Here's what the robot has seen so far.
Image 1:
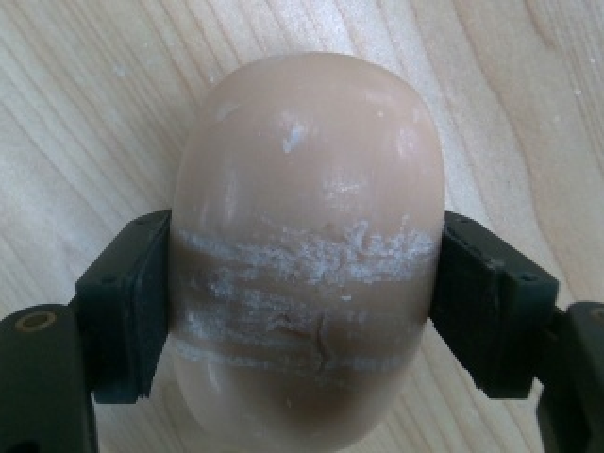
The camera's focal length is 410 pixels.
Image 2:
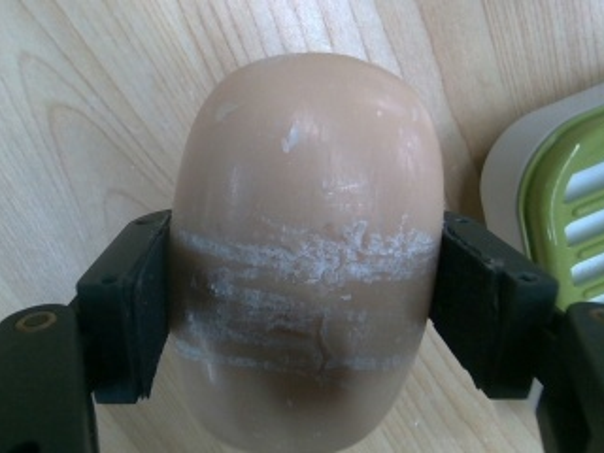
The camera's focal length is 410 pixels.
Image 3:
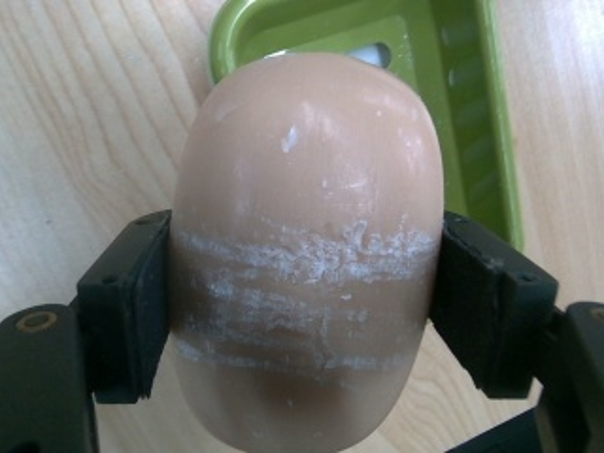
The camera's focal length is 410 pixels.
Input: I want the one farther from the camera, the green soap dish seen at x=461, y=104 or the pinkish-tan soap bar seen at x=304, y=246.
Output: green soap dish
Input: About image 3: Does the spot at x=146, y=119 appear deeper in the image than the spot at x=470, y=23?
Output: yes
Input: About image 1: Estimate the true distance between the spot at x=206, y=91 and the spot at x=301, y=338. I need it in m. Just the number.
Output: 0.061
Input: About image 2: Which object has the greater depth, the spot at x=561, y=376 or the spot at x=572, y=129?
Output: spot at x=572, y=129
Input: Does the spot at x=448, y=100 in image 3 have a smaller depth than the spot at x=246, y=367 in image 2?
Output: no
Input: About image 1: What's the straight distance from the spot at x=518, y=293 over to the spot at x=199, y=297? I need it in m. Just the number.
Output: 0.052
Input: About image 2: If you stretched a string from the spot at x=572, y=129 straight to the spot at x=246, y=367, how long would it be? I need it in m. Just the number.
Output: 0.102
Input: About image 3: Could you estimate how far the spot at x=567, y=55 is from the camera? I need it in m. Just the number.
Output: 0.191
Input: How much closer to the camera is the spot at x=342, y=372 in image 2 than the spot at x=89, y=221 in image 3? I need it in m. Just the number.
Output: 0.080
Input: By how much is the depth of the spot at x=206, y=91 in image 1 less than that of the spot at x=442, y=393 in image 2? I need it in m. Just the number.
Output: 0.080
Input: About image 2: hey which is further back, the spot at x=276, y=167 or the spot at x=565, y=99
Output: spot at x=565, y=99
